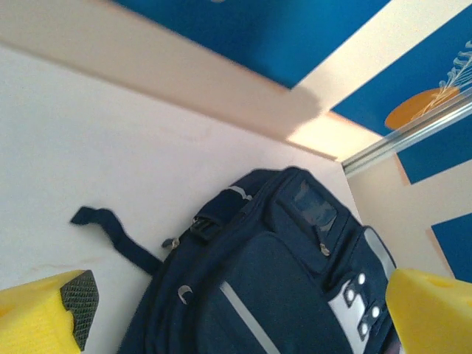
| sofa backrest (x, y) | Not visible |
